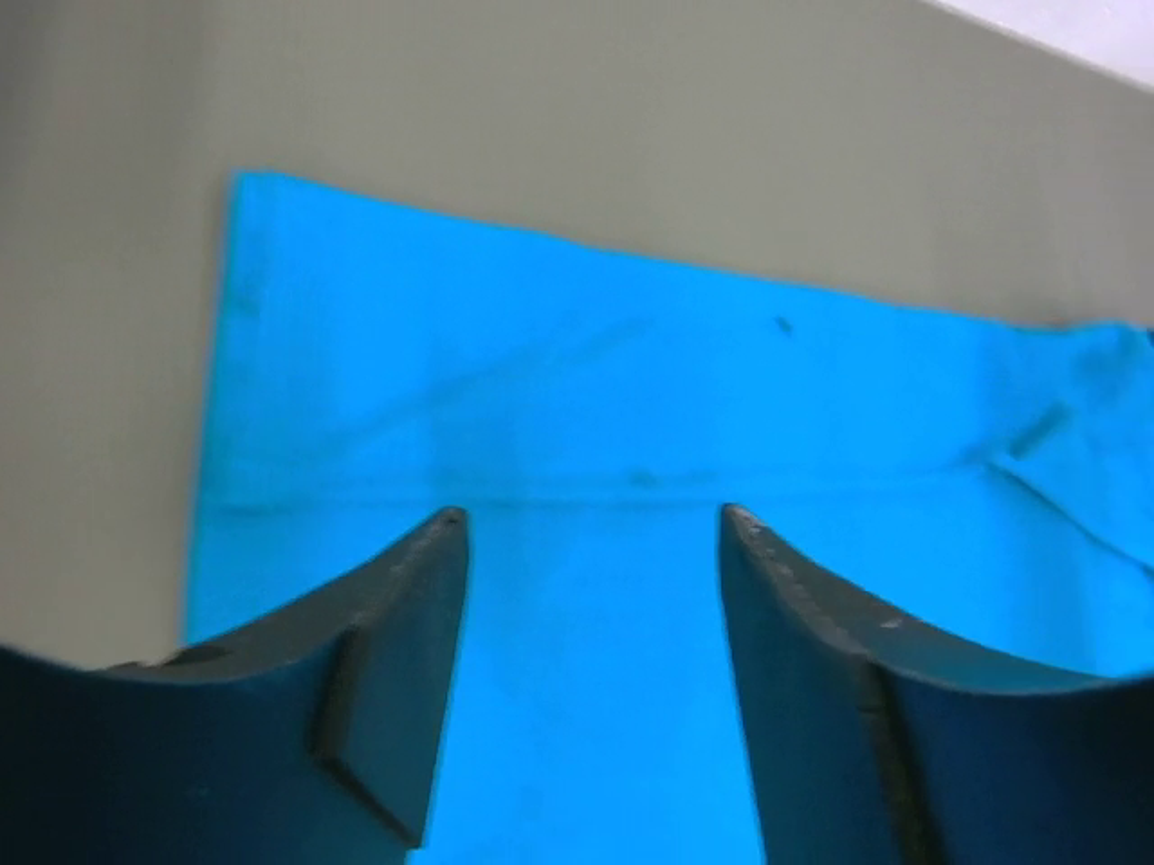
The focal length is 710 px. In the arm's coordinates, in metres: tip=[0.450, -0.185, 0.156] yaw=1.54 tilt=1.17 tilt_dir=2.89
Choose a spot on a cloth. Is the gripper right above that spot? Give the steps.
Cloth: pixel (419, 361)
Spot straight below the gripper: (433, 560)
Offset right in the picture ≈ -0.011 m
Offset up in the picture ≈ 0.077 m
Picture right, in the arm's axes = (cos(yaw), sin(yaw)) = (cos(1.54), sin(1.54)) = (0.031, 1.000)
Picture up, in the arm's axes = (-sin(yaw), cos(yaw)) = (-1.000, 0.031)
Move = offset right × picture right + offset up × picture up = -0.011 × (0.031, 1.000) + 0.077 × (-1.000, 0.031) = (-0.077, -0.009) m
New position = tip + move = (0.450, -0.185) + (-0.077, -0.009) = (0.373, -0.194) m
Distance to move = √((-0.077)² + (-0.009)²) = 0.078 m
Lined up (within 0.02 m)? 0.078 ≥ 0.02, so no
